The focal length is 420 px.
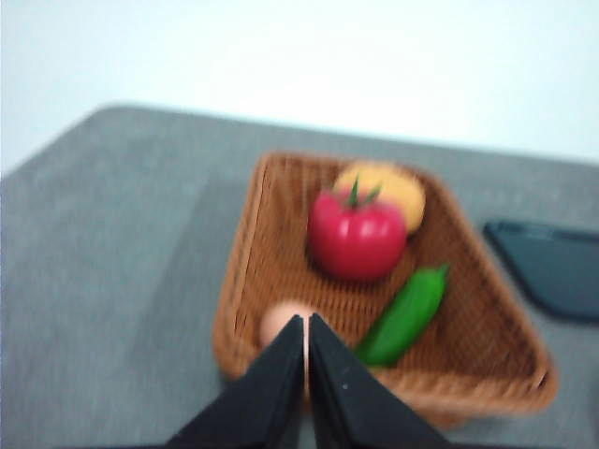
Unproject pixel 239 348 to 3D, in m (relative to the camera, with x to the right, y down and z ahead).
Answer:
(-0.036, 0.066, 0.227)

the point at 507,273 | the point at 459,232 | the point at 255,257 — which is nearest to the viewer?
the point at 255,257

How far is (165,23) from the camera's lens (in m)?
0.646

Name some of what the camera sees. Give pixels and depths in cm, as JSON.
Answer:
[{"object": "tomato", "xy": [356, 235], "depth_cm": 32.8}]

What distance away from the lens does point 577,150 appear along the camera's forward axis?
2.555 feet

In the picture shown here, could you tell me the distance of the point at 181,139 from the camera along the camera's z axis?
63.0 centimetres

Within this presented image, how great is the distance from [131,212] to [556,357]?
0.410m

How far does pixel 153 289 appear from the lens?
344mm

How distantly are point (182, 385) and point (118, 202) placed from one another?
0.823 feet

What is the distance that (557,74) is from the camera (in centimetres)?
70.2

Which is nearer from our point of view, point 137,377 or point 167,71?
point 137,377

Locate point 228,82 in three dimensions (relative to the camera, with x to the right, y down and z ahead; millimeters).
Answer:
(-127, -233, 696)

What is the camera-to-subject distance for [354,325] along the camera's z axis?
1.074 feet

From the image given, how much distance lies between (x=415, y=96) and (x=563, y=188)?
27.5 cm

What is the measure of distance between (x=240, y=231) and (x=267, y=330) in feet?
0.288

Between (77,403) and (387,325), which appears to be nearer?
(77,403)

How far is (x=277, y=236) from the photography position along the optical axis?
0.401 meters

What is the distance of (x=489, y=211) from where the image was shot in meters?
0.560
